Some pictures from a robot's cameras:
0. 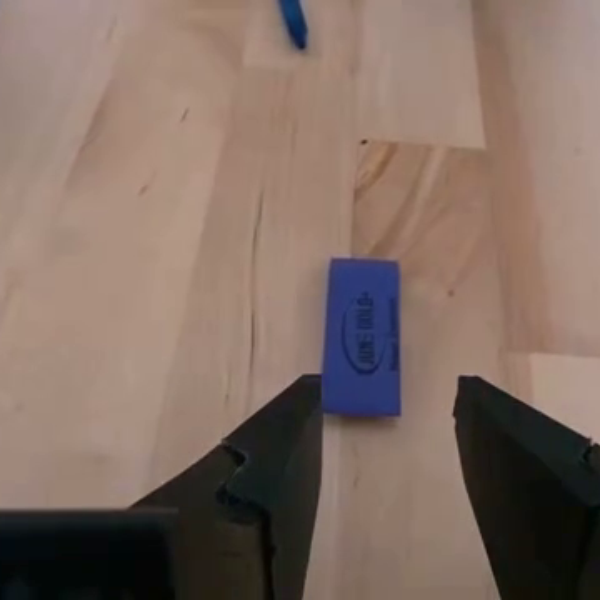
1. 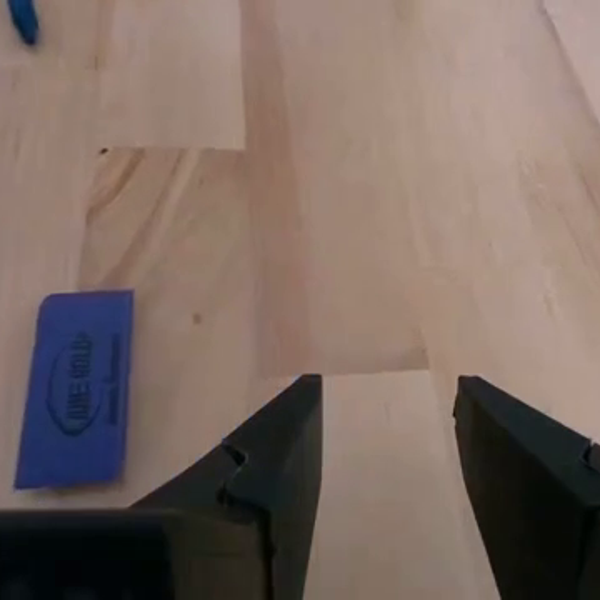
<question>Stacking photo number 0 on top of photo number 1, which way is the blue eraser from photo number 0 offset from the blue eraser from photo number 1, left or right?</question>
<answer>right</answer>
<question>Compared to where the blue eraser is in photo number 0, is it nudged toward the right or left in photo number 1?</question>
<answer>left</answer>
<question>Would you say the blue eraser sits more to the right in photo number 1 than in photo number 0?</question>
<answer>no</answer>
